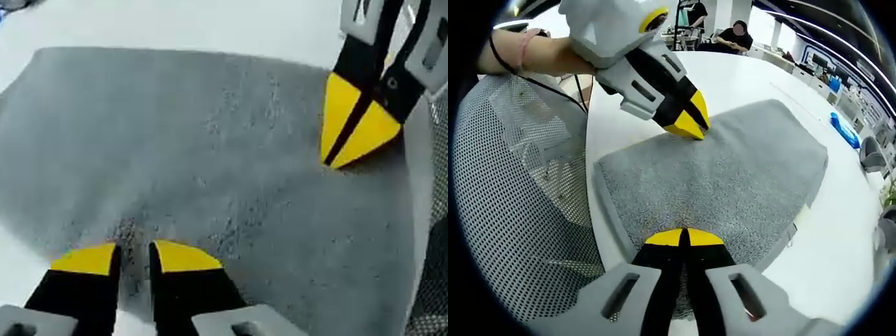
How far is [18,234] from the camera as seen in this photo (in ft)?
0.47

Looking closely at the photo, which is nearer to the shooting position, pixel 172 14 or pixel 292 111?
pixel 292 111

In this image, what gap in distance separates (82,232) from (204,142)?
0.305ft

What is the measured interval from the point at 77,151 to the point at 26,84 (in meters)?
0.14

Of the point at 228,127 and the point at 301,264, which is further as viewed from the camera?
the point at 228,127

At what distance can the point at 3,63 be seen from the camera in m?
0.28

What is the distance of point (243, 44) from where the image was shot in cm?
23.0

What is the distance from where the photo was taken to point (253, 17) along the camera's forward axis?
0.25 meters

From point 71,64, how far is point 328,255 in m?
0.28

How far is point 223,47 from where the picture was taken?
0.23m

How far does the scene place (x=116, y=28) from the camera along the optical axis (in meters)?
0.27

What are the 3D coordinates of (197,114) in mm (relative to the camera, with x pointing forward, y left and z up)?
(188, 18, 37)

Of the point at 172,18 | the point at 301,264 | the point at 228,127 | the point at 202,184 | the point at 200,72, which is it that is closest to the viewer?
the point at 301,264

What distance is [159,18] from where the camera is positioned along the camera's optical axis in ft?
0.89

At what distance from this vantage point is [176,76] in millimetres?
211

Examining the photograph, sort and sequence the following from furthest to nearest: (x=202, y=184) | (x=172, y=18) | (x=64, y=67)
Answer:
(x=172, y=18) → (x=64, y=67) → (x=202, y=184)

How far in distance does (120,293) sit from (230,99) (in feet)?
0.47

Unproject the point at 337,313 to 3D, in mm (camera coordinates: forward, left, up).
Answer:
(120, -64, -76)

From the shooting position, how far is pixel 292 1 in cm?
26.6

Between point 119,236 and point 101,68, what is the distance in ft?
0.55

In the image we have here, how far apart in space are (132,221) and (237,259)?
6.3cm

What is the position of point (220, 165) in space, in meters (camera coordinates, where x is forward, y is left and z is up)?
(0.166, 0.002, 0.001)

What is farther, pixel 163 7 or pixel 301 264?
pixel 163 7
